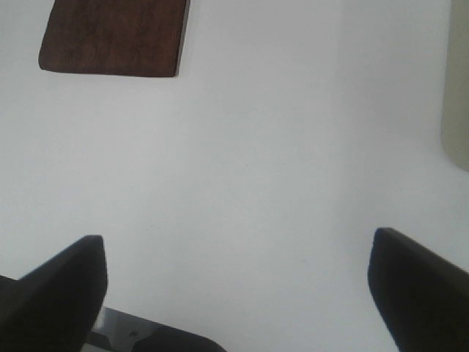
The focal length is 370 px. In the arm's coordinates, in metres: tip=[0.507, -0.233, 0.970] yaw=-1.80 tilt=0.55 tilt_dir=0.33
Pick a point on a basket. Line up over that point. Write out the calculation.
Basket: pixel (456, 95)
Going straight down, the gripper lands at: (302, 220)
Gap right in the picture: about 0.124 m
Gap up in the picture: about 0.104 m
Picture right, in the arm's axes = (cos(yaw), sin(yaw)) = (cos(-1.80), sin(-1.80)) = (-0.227, -0.974)
Picture up, in the arm's axes = (-sin(yaw), cos(yaw)) = (0.974, -0.227)
Move = gap right * picture right + gap up * picture up = 0.124 * (-0.227, -0.974) + 0.104 * (0.974, -0.227) = (0.073, -0.144) m
Goal = tip + move = (0.507, -0.233) + (0.073, -0.144) = (0.580, -0.377) m
Length of the move = sqrt(0.073^2 + (-0.144)^2) = 0.161 m
Lined up before moving (within 0.02 m)? 0.161 >= 0.02, so no
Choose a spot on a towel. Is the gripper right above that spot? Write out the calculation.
Towel: pixel (113, 37)
Going straight down, the gripper lands at: (302, 220)
Gap right in the picture: about -0.202 m
Gap up in the picture: about 0.192 m
Picture right, in the arm's axes = (cos(yaw), sin(yaw)) = (cos(-1.80), sin(-1.80)) = (-0.227, -0.974)
Picture up, in the arm's axes = (-sin(yaw), cos(yaw)) = (0.974, -0.227)
Move = gap right * picture right + gap up * picture up = -0.202 * (-0.227, -0.974) + 0.192 * (0.974, -0.227) = (0.233, 0.153) m
Goal = tip + move = (0.507, -0.233) + (0.233, 0.153) = (0.740, -0.080) m
Length of the move = sqrt(0.233^2 + 0.153^2) = 0.279 m
Lined up (within 0.02 m)? 0.279 >= 0.02, so no
